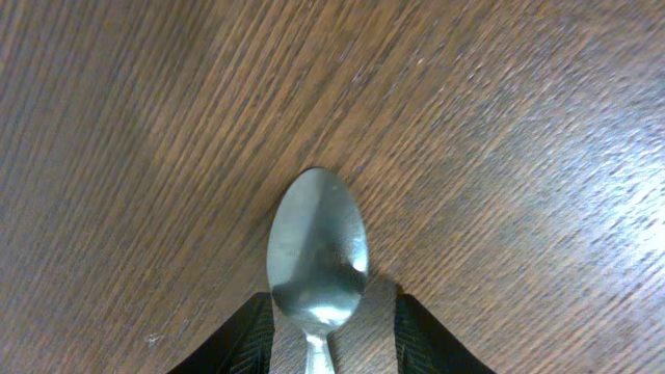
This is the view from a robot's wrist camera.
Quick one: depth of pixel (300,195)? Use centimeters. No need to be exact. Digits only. 9
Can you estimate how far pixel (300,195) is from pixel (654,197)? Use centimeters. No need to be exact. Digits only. 9
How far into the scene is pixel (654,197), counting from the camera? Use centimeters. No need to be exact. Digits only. 8
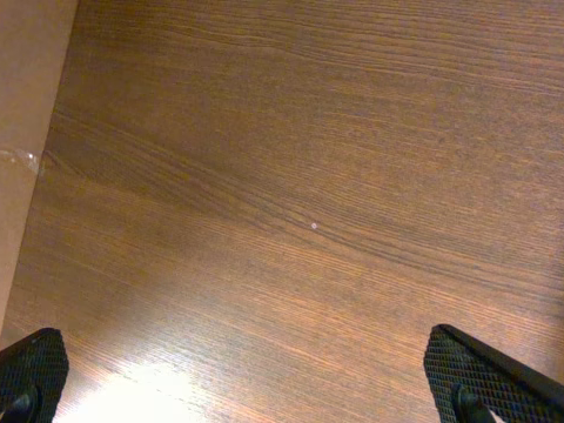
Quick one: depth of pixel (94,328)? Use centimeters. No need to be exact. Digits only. 42
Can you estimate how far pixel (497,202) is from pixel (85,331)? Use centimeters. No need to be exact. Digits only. 44
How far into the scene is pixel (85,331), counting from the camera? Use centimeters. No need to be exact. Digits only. 42
